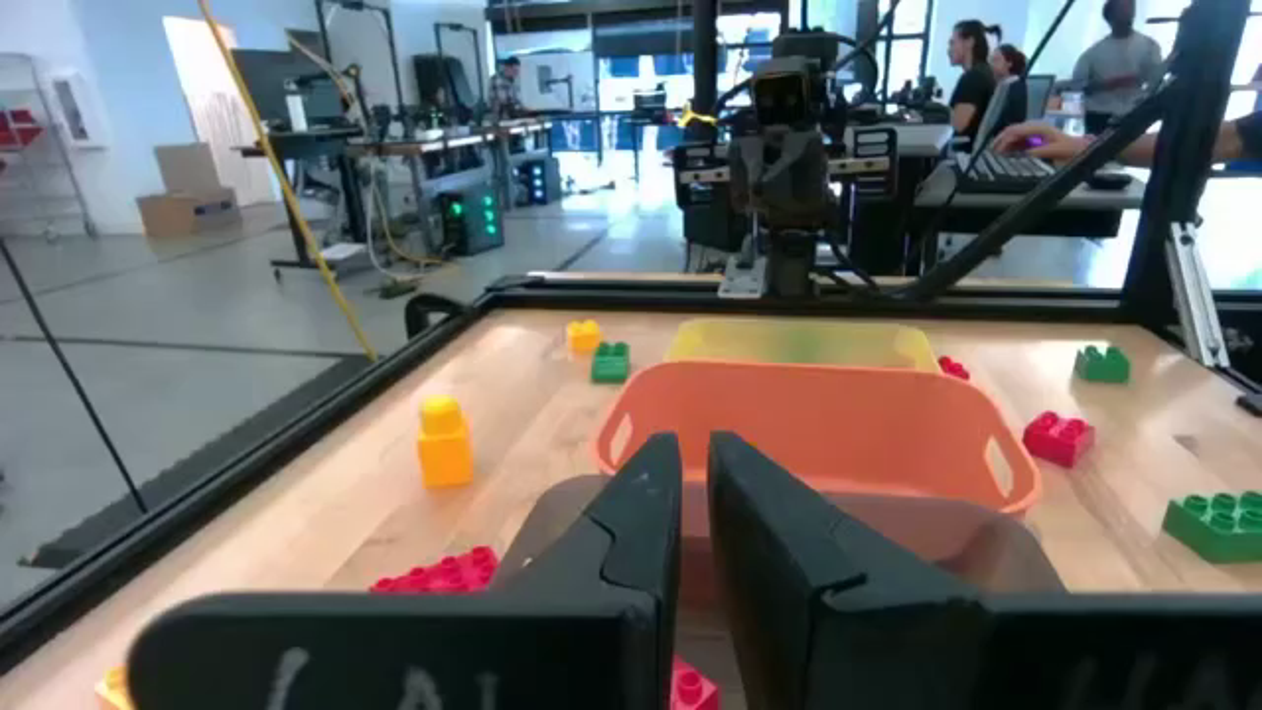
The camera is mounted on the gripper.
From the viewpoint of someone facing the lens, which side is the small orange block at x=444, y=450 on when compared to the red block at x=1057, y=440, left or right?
right
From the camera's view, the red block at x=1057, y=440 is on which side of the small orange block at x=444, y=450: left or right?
right
